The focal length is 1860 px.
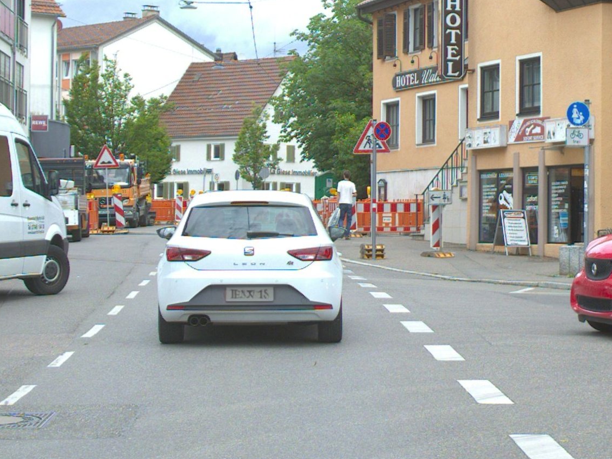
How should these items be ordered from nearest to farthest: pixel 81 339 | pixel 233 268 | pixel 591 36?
pixel 233 268
pixel 81 339
pixel 591 36

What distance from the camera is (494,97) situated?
4483 cm

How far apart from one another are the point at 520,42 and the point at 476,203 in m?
6.83

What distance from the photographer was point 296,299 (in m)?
16.3

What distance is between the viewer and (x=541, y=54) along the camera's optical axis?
4255cm

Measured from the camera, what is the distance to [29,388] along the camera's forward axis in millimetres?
13988

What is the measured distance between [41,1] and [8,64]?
986cm

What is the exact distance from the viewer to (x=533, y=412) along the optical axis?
1237 centimetres

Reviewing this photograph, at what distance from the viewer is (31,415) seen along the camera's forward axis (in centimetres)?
1228

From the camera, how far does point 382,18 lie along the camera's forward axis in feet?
229

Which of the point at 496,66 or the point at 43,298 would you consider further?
the point at 496,66

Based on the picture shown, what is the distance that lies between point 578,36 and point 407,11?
17483mm

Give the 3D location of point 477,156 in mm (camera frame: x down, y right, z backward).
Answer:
(-2051, 4891, -52888)

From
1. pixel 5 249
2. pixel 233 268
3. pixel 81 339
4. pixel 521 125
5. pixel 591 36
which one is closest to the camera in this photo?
pixel 233 268

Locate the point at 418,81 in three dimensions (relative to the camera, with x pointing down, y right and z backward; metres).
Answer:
(-4.48, 3.45, -56.83)

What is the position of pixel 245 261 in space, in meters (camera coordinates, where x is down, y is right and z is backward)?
(0.28, -0.54, -16.53)

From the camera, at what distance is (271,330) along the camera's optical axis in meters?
16.7

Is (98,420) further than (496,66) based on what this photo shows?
No

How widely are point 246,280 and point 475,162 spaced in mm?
36963

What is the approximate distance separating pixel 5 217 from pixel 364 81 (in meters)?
49.4

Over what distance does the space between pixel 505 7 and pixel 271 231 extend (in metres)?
28.7

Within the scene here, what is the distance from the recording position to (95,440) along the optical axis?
36.4 ft

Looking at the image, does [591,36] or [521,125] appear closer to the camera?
[591,36]
